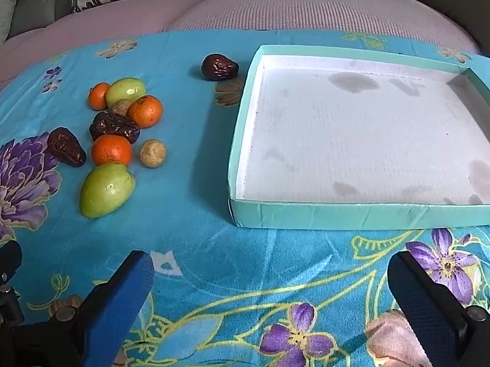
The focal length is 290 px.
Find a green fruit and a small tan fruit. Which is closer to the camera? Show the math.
Green fruit: at (108, 185), depth ≈ 19.1 cm
Small tan fruit: at (152, 154), depth ≈ 22.3 cm
Depths: 19.1 < 22.3
Closer to the camera: green fruit
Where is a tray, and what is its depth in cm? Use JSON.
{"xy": [348, 139], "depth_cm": 24.8}
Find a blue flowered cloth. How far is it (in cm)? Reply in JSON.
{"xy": [266, 340], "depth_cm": 14.1}
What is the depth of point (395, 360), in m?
0.126
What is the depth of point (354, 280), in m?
0.163
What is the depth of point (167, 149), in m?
0.248
